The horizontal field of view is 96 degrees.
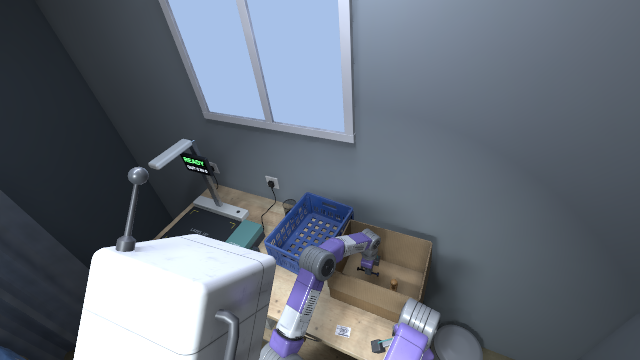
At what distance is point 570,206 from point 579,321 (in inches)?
29.77

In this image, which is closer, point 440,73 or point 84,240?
point 440,73

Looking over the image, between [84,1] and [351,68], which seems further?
[84,1]

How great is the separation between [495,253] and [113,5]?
2.205 m

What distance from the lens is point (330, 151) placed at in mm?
1413

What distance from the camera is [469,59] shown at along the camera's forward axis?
0.918m

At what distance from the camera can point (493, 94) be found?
95.1 cm

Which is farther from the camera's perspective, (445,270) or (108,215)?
(108,215)

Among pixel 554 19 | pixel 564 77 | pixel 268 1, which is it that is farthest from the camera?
pixel 268 1

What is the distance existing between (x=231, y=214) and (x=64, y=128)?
1286 mm

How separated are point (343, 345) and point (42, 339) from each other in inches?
85.45

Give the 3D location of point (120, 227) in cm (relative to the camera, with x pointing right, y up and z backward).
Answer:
(-165.1, -39.3, -239.8)

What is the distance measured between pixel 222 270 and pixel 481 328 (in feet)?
6.611

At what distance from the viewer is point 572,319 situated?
1420mm

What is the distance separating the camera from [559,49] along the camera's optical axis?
0.809m

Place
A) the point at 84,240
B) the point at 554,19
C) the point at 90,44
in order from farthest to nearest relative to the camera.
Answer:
the point at 84,240, the point at 90,44, the point at 554,19

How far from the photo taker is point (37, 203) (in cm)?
186.7

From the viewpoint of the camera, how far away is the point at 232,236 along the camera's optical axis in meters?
1.541

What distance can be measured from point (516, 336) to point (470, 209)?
1.013 m

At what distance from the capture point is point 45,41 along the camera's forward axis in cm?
174.0

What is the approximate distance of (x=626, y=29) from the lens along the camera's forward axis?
0.730 metres

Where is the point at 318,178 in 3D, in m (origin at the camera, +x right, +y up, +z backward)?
(-0.008, 0.008, -1.573)

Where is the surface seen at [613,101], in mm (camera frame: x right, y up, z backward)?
(840, 225, -830)
